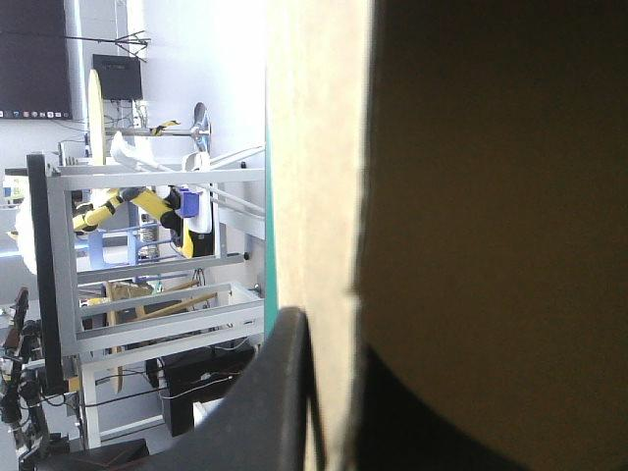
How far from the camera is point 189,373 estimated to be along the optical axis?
2514 millimetres

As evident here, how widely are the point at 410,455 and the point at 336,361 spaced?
1.15 inches

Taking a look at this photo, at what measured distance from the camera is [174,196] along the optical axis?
2.664 m

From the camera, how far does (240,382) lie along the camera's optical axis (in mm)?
83

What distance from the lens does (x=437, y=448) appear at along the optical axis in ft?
0.201

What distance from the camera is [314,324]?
0.100 metres

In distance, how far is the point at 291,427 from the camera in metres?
0.070

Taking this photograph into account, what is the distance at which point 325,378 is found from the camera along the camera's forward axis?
0.092 m

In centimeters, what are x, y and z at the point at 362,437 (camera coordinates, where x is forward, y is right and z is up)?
(6.5, 0.7, -3.0)

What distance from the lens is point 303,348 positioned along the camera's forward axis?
9.5 cm

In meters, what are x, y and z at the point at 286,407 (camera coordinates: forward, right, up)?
(0.074, -0.004, -0.030)

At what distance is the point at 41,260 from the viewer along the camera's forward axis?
1165 mm

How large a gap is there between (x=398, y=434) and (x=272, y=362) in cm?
2.9

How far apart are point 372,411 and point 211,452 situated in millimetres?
24

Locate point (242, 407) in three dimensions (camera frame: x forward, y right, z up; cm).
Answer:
(7.4, -1.0, -3.0)
